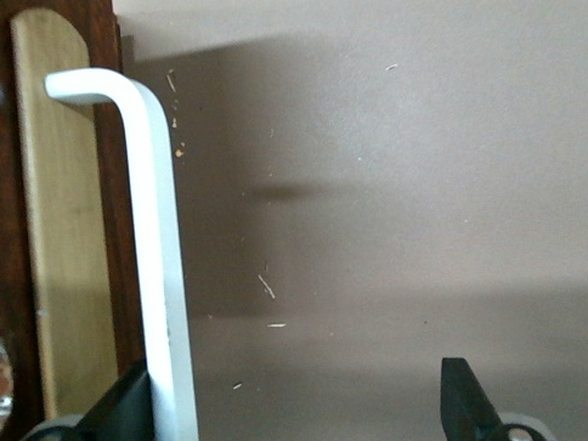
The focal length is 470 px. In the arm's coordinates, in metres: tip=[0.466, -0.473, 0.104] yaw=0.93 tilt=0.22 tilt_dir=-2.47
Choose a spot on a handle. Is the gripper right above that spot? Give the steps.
Handle: pixel (160, 246)
Spot straight below the gripper: (356, 290)
Error right in the image ≈ -0.031 m
Error up in the image ≈ 0.048 m
Image right, in the arm's axes = (cos(yaw), sin(yaw)) = (cos(0.93), sin(0.93)) = (0.598, 0.802)
Image up, in the arm's axes = (-sin(yaw), cos(yaw)) = (-0.802, 0.598)
Move = error right * image right + error up * image up = -0.031 * (0.598, 0.802) + 0.048 * (-0.802, 0.598) = (-0.057, 0.004) m
Goal = tip + move = (0.466, -0.473) + (-0.057, 0.004) = (0.409, -0.469) m
Distance to move = sqrt((-0.057)^2 + 0.004^2) = 0.057 m
Lined up (within 0.02 m)? 0.057 >= 0.02, so no
